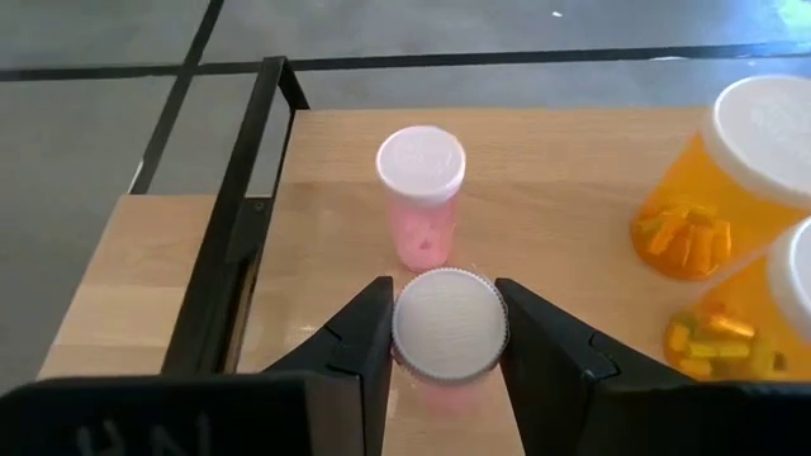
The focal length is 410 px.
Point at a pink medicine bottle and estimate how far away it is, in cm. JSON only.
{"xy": [421, 153], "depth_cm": 12.6}
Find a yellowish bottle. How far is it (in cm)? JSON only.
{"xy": [739, 337], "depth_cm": 14.2}
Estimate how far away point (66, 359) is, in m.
0.310
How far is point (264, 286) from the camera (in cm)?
17.4
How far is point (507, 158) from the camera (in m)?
0.198
